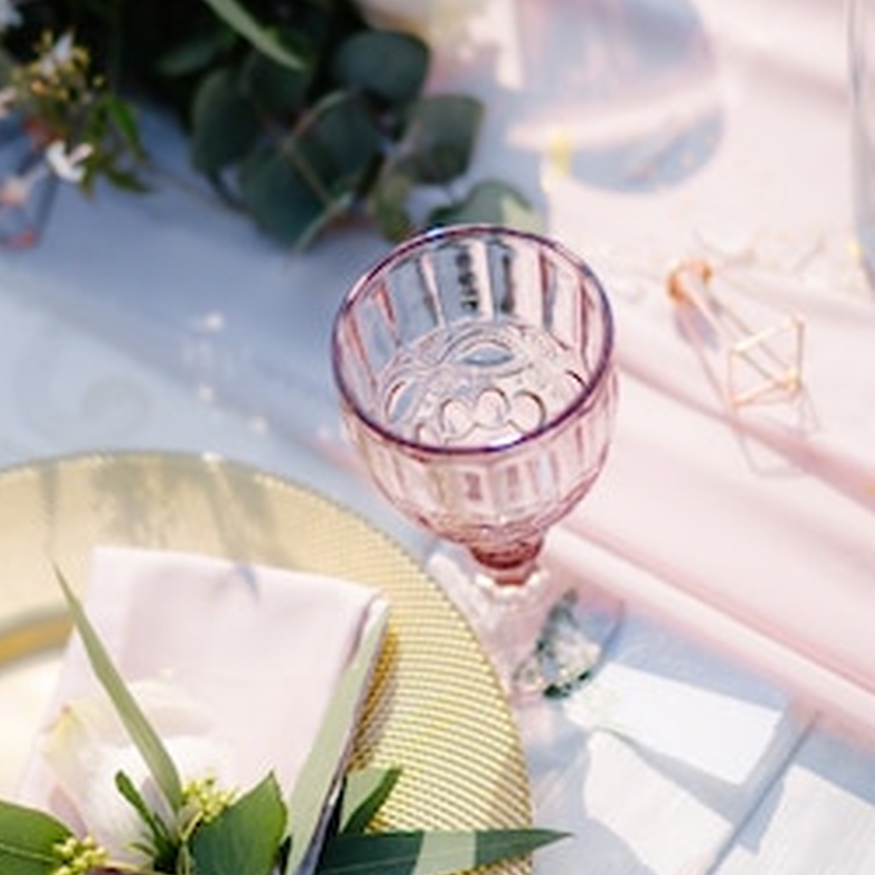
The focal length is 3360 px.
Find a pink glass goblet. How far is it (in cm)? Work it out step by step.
Position in the image: (481, 407)
Opposite edges: (460, 229), (512, 680)
Size in the image = sqrt((512 - 460)^2 + (680 - 229)^2) = 454 px
Actual size: about 16.3 cm
Depth = focal length * actual size / size in the image = 3360 * 16.3 / 454 = 120.6 cm
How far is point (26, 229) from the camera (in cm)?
143.3
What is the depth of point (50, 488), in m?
1.272
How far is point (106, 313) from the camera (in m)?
1.388
